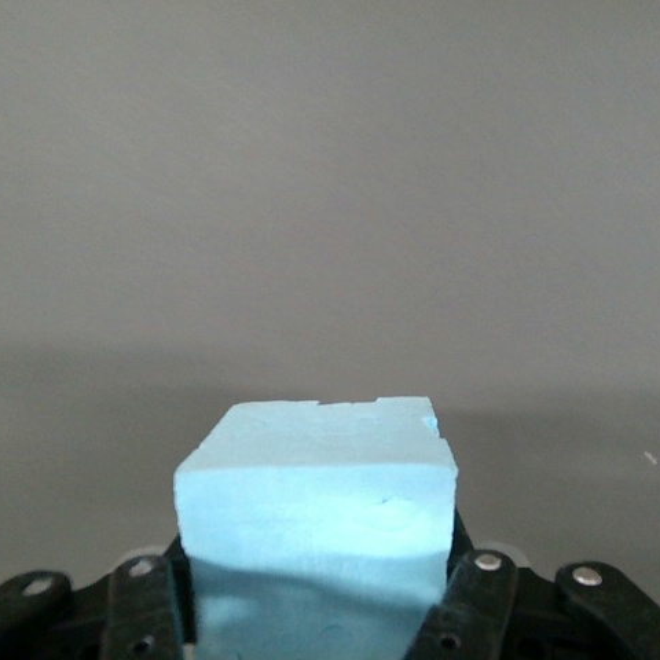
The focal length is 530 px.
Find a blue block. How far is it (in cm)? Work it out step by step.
Position in the image: (315, 508)
Endpoints: (180, 528), (451, 528)
Span in pixels = 451 - 180 = 271 px
Physical span ≈ 6.0 cm
Distance from the camera = focal length · physical span / span in pixels = 530 · 6.0 / 271 = 11.7 cm
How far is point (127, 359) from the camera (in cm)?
29.9
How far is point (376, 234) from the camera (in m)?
0.277
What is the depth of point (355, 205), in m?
0.275
